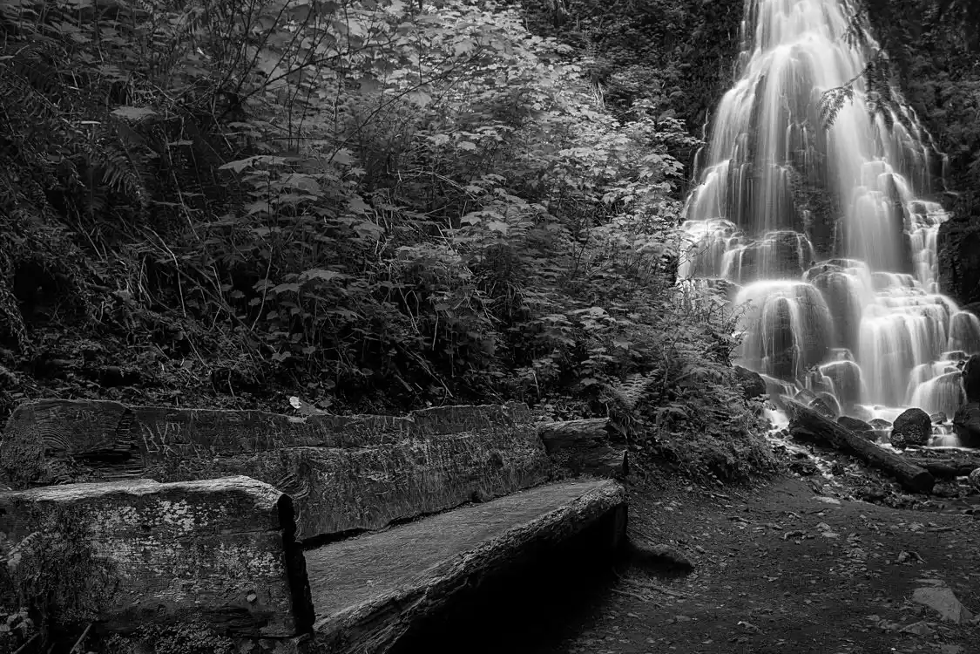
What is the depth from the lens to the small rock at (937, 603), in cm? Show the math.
Edges: (916, 588), (968, 618)
Physical size parallel to the image plane: about 36.7 cm
Apparent size = sqrt((968 - 916)^2 + (618 - 588)^2) = 60 px
Focal length: about 750 px
Depth = focal length * physical size / apparent size = 750 * 36.7 / 60 = 458.8 cm
